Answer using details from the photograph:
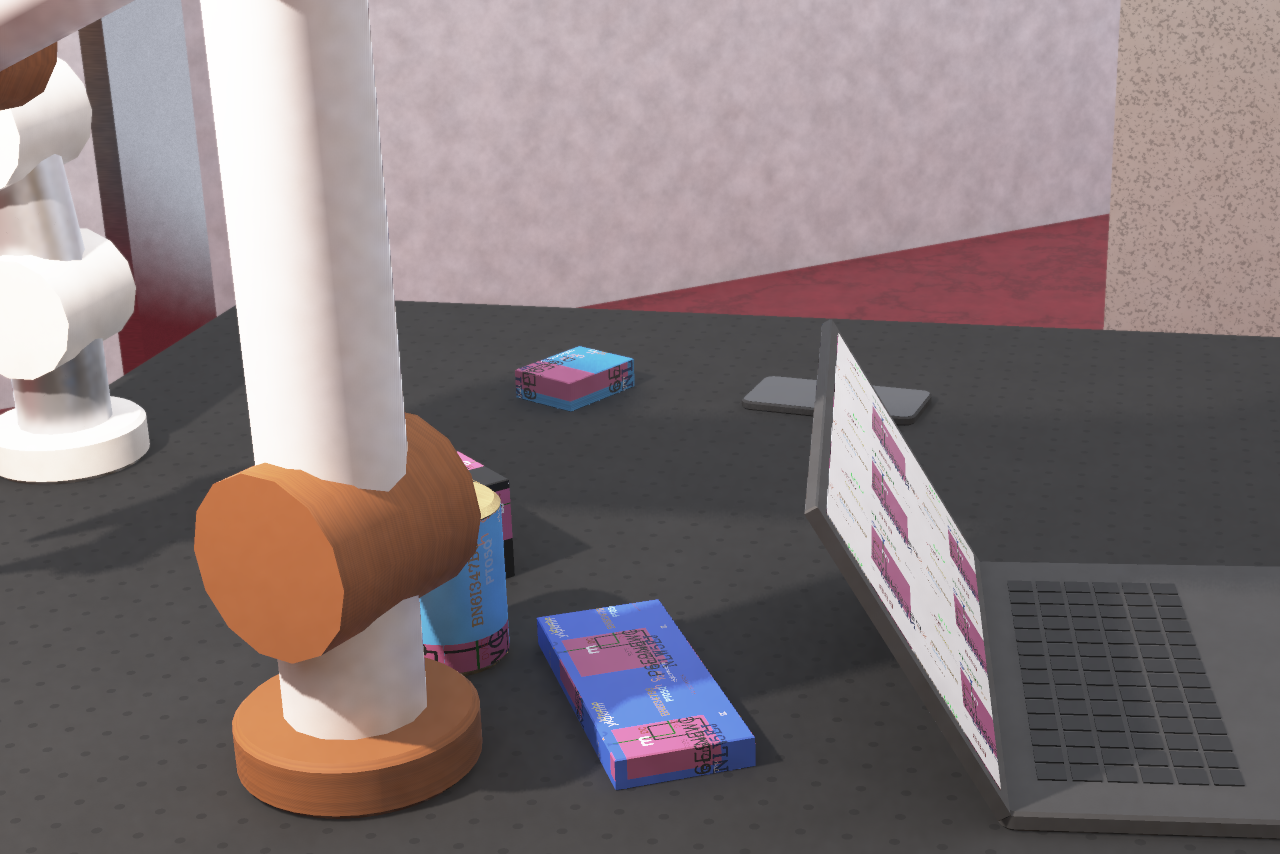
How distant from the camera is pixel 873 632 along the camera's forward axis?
4.125 feet

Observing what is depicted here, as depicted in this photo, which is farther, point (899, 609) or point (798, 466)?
point (798, 466)

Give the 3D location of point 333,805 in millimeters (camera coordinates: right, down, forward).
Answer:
(-170, 209, 1053)

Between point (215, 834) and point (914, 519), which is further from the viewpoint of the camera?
point (914, 519)

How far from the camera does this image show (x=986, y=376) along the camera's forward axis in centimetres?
174.6

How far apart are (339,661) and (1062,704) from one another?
1.396 ft

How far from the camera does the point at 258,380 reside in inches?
39.92

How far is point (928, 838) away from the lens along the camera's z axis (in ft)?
3.352

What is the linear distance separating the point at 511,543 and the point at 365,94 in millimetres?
454

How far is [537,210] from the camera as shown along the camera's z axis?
4219 millimetres

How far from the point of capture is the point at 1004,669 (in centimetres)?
117.6

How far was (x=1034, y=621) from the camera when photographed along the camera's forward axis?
1.236m

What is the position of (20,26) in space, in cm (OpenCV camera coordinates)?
(-33.9, -21.9, 104.0)

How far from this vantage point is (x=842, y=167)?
14.979 feet

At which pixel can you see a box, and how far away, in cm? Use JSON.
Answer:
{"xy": [644, 695], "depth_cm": 114.3}

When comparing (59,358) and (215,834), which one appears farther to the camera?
(59,358)

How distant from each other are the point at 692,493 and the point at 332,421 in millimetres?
533

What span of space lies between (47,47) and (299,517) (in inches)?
13.97
